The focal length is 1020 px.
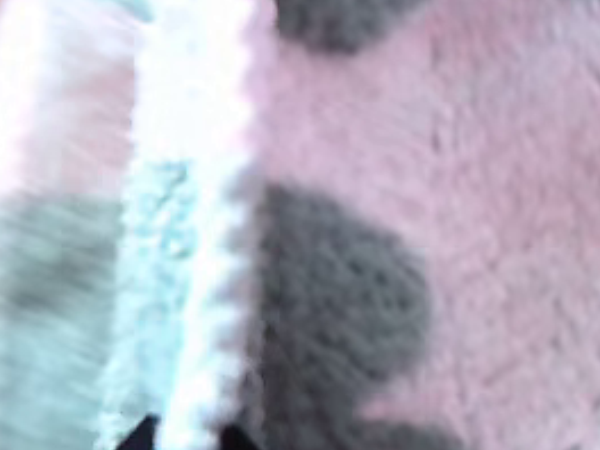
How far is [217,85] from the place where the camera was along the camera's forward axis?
4.95 inches

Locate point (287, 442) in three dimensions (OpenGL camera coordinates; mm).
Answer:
(-2, -37, -178)

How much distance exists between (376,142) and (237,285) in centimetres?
7.5

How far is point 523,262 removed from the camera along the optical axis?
18.5cm

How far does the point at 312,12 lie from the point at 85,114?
0.176 ft

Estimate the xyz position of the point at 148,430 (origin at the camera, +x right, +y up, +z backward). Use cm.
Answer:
(-1.8, -2.5, -12.4)

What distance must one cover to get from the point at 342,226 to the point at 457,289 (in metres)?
0.022

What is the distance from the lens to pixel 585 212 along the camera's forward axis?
187 millimetres

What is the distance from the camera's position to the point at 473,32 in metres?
0.192

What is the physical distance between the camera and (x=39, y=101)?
0.693ft

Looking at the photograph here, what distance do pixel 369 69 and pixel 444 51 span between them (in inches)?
0.54

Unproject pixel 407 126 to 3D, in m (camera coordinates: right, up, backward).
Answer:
(0.019, 0.018, -0.188)

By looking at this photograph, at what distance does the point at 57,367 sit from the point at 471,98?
0.304 feet

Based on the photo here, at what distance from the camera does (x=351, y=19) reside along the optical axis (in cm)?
19.0

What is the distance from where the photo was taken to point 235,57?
125 millimetres

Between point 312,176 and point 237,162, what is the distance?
6.2 centimetres

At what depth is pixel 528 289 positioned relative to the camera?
0.184 metres

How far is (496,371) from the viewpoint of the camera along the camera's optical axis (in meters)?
0.181
